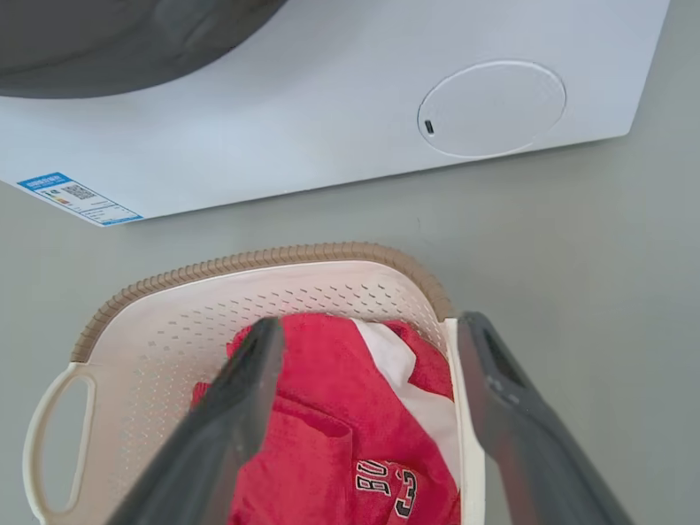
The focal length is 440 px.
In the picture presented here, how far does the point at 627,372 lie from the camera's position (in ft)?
1.008

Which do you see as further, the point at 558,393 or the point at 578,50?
the point at 558,393

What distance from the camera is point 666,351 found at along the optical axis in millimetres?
302

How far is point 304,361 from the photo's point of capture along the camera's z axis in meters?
0.316

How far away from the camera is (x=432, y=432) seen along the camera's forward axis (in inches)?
11.08

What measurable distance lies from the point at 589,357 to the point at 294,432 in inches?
8.79

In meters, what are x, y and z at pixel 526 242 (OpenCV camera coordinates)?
(0.148, -0.017, 0.360)

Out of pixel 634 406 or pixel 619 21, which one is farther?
pixel 634 406

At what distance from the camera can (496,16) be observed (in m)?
0.211

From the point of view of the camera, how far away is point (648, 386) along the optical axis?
0.300 m

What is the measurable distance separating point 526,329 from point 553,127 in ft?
0.507

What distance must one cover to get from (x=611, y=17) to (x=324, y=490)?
316mm

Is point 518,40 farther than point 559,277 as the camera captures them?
No

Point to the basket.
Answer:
(257, 257)

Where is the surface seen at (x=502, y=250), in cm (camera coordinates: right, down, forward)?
(12.9, -0.9, 36.4)

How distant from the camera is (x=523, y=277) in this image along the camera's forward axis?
1.161 feet

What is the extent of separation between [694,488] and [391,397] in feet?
0.677

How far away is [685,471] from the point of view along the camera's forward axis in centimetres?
27.7
